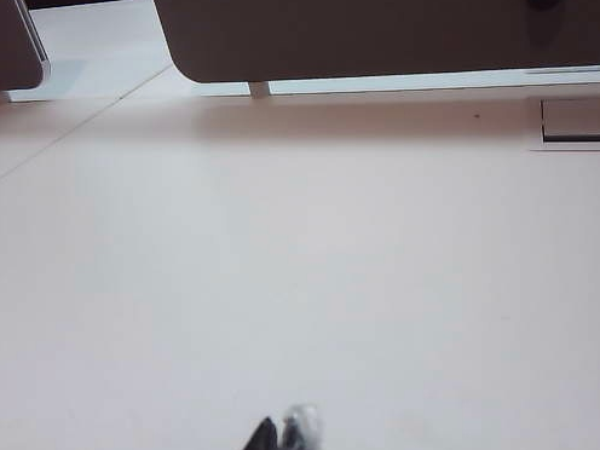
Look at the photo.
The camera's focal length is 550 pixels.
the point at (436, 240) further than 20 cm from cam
Yes.
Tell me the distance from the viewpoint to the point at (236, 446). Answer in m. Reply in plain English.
In this image, the depth of the point at (236, 446) is roughly 0.263 m.
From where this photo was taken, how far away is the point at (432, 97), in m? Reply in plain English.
From the lens, the point at (432, 97) is about 0.580 m away.
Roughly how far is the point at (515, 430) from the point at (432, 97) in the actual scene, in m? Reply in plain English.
The point at (515, 430) and the point at (432, 97) are 0.410 m apart.
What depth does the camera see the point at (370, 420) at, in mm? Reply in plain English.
The point at (370, 420) sits 260 mm from the camera.
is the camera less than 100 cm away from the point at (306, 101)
Yes.
